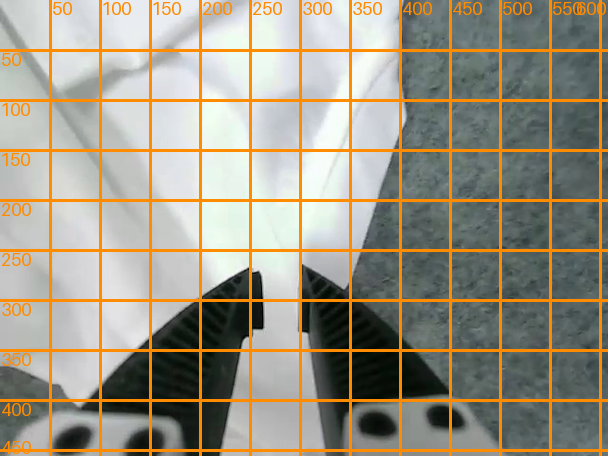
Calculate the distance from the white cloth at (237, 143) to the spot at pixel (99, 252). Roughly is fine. The distance is about 7 cm.
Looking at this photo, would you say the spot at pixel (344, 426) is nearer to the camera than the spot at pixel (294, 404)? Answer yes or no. yes
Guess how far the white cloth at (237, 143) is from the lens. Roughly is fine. The depth is 16 cm.
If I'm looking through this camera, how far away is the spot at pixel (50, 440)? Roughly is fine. 7 cm from the camera.
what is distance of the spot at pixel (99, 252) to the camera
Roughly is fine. That's 17 cm.
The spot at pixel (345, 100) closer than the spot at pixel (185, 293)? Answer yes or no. yes
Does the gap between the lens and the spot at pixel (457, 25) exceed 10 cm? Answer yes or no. yes
